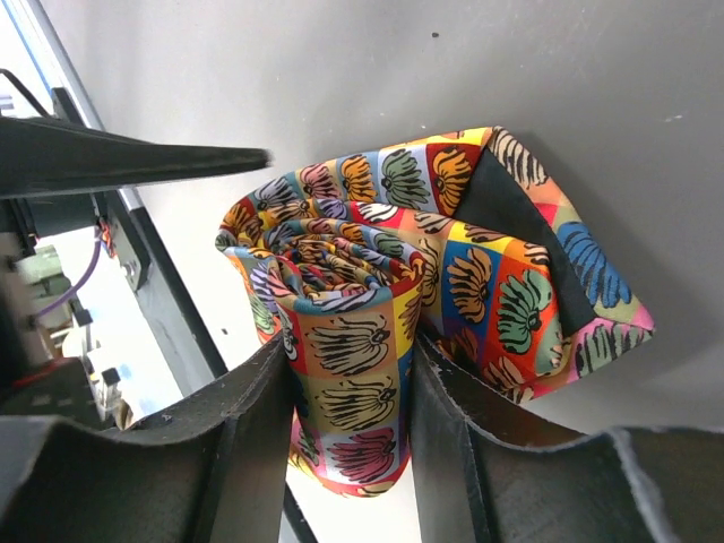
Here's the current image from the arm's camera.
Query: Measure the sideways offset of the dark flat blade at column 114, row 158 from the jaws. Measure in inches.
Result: In the left-right direction, the dark flat blade at column 114, row 158 is displaced from the claw by 2.2 in left.
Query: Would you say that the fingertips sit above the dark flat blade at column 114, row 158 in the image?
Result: No.
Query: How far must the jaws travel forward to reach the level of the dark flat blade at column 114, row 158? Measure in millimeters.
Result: Along the tool axis, the dark flat blade at column 114, row 158 sits beyond the tool tip by 11 mm.
